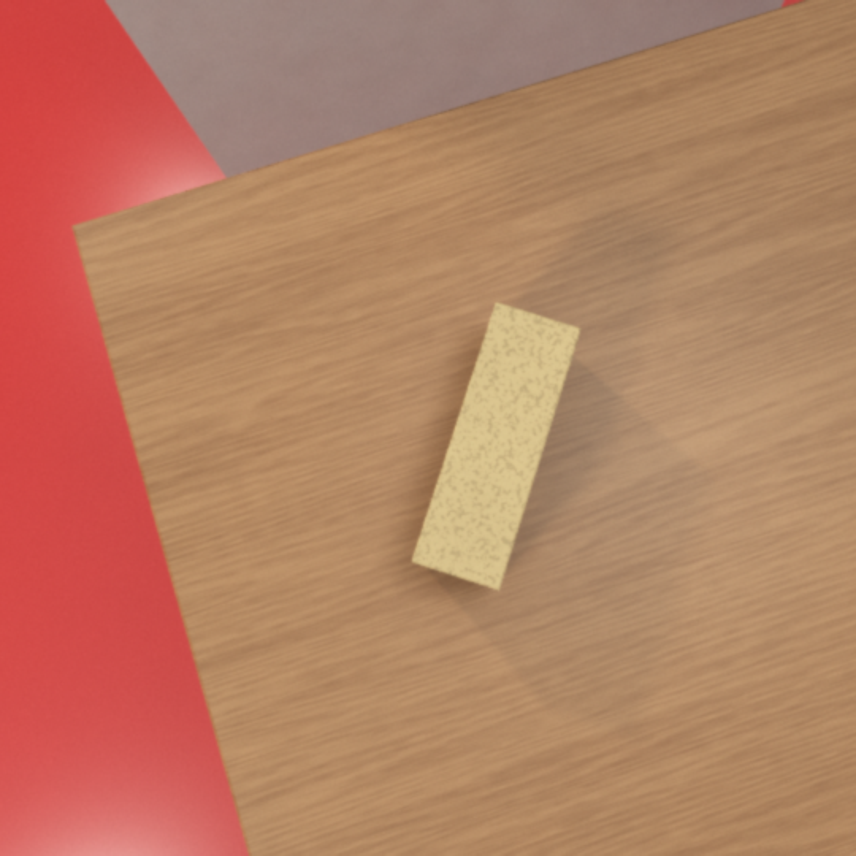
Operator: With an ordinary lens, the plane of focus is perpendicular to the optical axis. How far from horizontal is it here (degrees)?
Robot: 7
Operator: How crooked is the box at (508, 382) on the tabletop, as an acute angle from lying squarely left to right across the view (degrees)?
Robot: 72
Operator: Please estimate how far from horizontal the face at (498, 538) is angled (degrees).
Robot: 0
